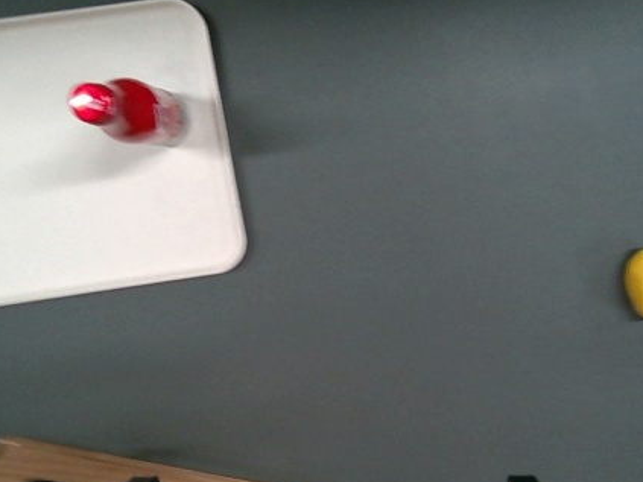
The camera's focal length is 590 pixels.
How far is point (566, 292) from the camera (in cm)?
64.8
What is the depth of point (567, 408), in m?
0.679
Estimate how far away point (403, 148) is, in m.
0.600
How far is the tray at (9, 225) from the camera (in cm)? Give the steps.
Actual span: about 27.1 cm
Edges: (28, 16), (62, 297)
Span in the image = sqrt((62 - 28)^2 + (297 - 16)^2) = 283 px
Distance from the camera = focal length * actual span / span in the image = 590 * 27.1 / 283 = 56.5 cm
